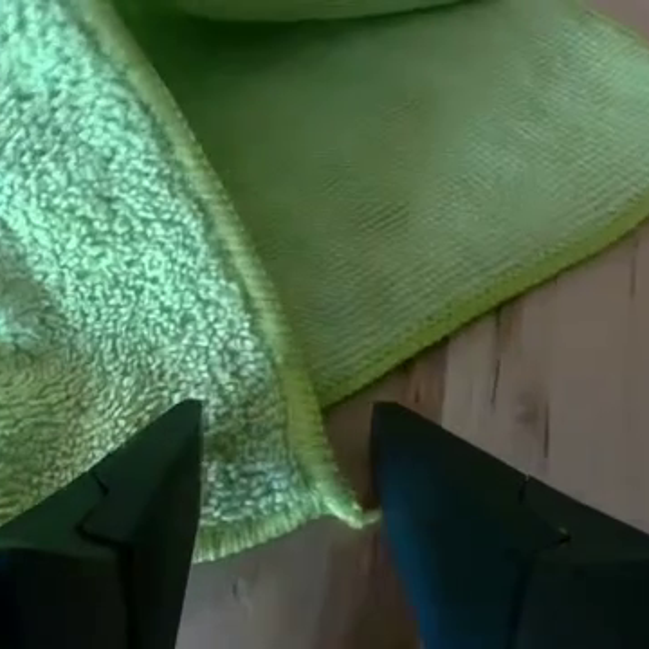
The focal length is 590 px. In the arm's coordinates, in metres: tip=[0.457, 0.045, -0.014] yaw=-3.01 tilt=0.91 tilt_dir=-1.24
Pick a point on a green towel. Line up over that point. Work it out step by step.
Green towel: at (186, 206)
Going straight down, the gripper lands at: (298, 432)
Error right in the image: about -0.015 m
Error up in the image: about 0.037 m
Image right, in the arm's axes = (cos(yaw), sin(yaw)) = (cos(-3.01), sin(-3.01)) = (-0.991, -0.131)
Image up, in the arm's axes = (-sin(yaw), cos(yaw)) = (0.131, -0.991)
Move = error right * image right + error up * image up = -0.015 * (-0.991, -0.131) + 0.037 * (0.131, -0.991) = (0.020, -0.035) m
New position = tip + move = (0.457, 0.045) + (0.020, -0.035) = (0.477, 0.010) m
Distance to move = sqrt(0.020^2 + (-0.035)^2) = 0.040 m
Lined up before moving (within 0.02 m)? 0.040 >= 0.02, so no
